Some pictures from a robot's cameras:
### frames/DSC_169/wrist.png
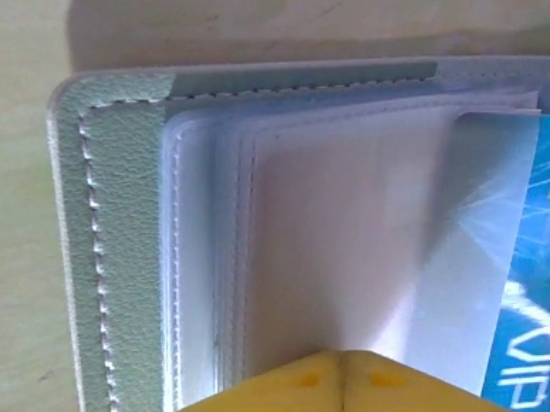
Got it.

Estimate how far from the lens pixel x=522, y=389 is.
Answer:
117 mm.
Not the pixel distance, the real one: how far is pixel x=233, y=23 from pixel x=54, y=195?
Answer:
31 mm.
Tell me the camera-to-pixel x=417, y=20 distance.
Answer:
86 mm.
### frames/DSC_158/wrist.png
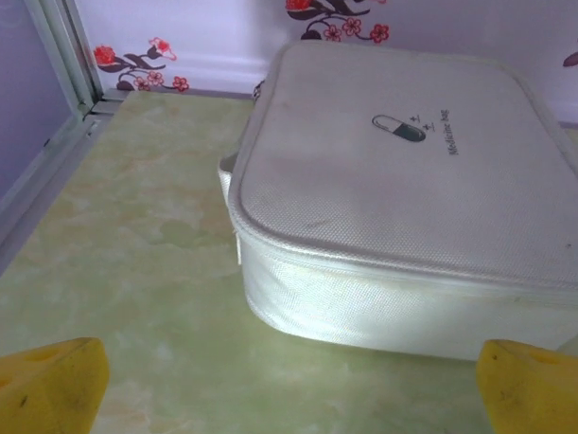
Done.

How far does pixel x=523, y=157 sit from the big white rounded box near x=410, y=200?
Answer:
101 mm.
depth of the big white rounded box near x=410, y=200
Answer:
212 mm.
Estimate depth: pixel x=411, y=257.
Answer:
183 mm.
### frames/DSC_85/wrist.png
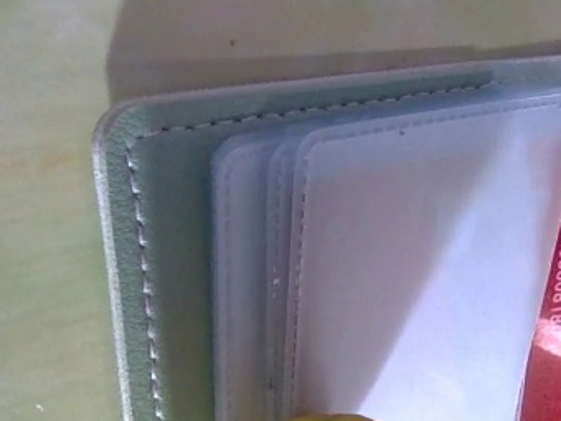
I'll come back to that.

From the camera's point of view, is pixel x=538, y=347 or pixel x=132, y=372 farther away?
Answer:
Pixel x=538, y=347.
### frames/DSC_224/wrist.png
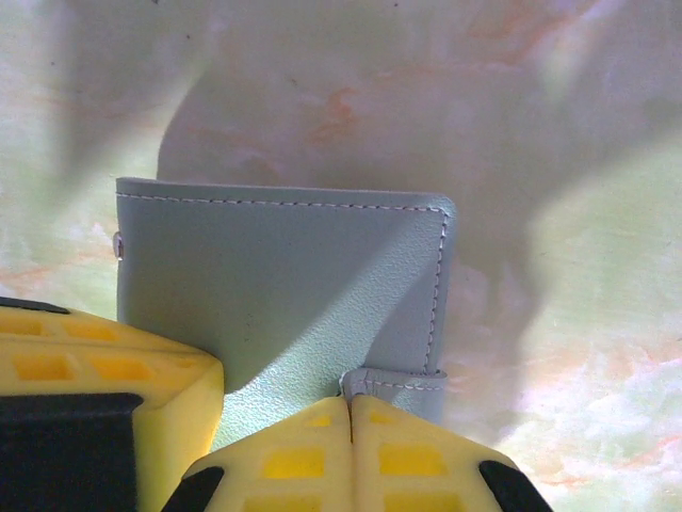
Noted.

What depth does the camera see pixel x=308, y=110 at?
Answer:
102 mm.
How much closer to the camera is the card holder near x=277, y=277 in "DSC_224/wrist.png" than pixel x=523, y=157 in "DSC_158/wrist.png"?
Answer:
154 mm.
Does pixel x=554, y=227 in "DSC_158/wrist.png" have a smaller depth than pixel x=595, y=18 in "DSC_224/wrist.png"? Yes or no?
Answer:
No.
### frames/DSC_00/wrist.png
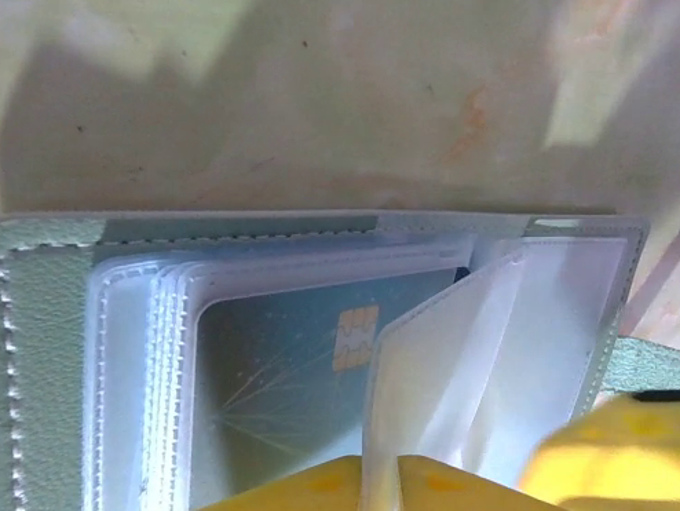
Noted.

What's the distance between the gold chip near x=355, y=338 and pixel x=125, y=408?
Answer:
37 mm.
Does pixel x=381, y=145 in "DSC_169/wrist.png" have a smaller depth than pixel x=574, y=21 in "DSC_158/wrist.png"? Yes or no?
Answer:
Yes.
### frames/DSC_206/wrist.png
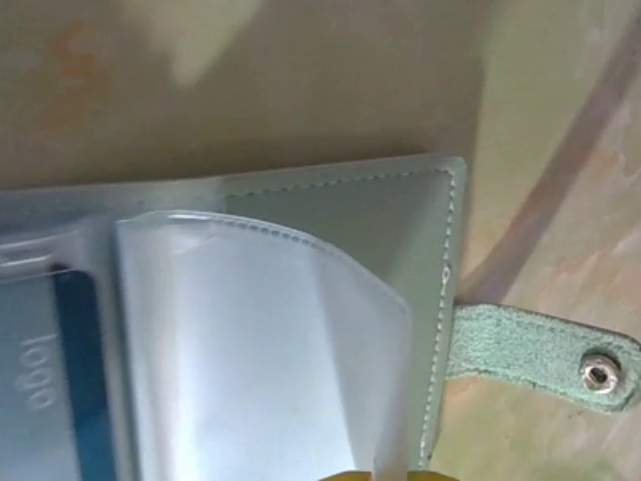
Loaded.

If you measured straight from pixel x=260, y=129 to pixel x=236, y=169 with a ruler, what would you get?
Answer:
8 mm.
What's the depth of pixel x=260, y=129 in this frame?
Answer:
114 mm.
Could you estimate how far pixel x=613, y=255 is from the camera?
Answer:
201 mm.
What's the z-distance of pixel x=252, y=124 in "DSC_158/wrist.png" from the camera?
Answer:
256 mm.
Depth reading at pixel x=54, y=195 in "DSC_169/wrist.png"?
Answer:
72 mm.
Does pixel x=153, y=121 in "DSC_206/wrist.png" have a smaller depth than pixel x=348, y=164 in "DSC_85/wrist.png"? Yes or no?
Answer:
No.
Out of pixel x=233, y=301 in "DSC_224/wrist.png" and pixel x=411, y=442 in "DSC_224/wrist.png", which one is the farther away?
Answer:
Pixel x=233, y=301 in "DSC_224/wrist.png".
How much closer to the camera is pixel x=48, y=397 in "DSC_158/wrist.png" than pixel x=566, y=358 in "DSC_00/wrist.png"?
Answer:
74 mm.
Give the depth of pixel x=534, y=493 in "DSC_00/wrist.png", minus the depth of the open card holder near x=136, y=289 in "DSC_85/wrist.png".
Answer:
36 mm.
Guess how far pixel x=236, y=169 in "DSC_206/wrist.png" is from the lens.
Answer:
114 mm.
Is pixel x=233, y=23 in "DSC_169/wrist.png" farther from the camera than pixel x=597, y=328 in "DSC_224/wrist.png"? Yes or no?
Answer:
No.
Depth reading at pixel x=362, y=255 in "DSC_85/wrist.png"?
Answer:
87 mm.
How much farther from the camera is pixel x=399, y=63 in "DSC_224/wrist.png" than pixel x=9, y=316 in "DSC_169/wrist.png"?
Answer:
23 mm.
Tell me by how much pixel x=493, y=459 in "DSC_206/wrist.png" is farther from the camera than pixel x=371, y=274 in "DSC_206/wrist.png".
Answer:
67 mm.
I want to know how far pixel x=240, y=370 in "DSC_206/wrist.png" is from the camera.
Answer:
117 mm.
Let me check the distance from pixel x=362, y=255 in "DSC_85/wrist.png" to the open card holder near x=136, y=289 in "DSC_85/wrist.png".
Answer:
30 mm.
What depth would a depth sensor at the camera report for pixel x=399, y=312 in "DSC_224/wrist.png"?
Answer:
98 mm.
